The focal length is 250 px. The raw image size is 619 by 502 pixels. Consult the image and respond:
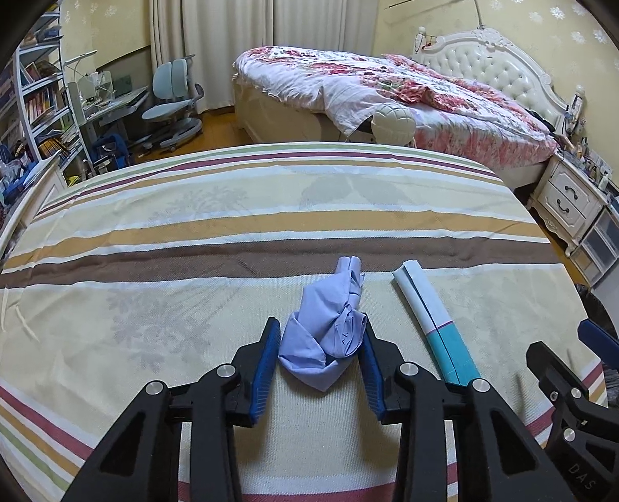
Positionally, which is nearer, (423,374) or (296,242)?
(423,374)

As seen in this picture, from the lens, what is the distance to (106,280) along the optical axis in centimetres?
14.2

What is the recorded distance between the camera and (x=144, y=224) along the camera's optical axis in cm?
18.3

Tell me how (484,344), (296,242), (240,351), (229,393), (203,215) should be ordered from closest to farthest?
(229,393), (240,351), (484,344), (296,242), (203,215)

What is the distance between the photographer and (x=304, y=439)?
3.43 inches

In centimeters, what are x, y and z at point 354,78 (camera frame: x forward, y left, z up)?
(49.9, -10.7, 43.3)

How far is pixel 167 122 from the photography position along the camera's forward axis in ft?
6.26

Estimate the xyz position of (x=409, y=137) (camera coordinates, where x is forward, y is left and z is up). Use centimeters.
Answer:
(44.1, -20.3, 23.6)

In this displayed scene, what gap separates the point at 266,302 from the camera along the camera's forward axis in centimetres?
13.6

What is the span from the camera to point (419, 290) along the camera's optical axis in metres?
0.13

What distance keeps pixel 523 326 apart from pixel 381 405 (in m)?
0.14

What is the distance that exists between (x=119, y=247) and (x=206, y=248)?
0.294ft

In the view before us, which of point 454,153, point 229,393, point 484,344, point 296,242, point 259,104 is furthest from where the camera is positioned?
point 259,104

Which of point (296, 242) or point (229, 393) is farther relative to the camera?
point (296, 242)

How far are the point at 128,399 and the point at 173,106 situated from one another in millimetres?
2203

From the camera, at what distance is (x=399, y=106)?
0.40m

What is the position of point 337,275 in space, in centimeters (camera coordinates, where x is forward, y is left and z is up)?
(12.4, -1.4, -1.3)

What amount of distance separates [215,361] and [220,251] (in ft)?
0.25

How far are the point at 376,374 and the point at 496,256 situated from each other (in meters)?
0.16

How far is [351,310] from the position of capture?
4.37 inches

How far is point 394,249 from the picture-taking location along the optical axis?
16.4 cm

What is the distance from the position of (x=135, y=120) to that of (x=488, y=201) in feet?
9.21

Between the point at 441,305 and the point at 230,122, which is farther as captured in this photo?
the point at 230,122
